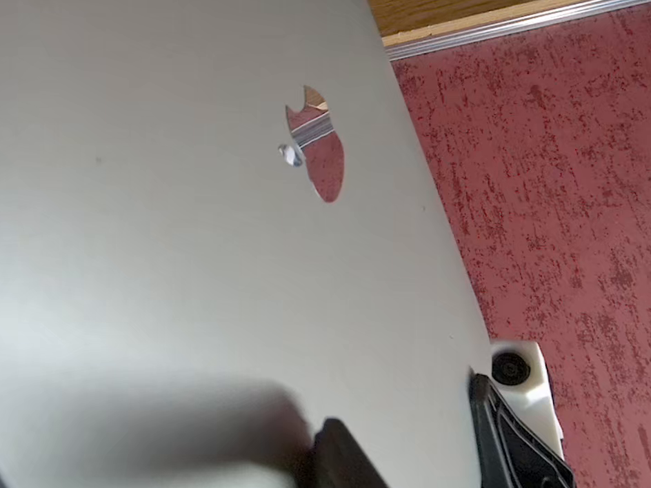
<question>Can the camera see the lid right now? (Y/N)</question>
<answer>Y</answer>
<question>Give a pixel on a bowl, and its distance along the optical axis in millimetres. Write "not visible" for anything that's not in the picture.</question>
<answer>not visible</answer>
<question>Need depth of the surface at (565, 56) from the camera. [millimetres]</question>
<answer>850</answer>
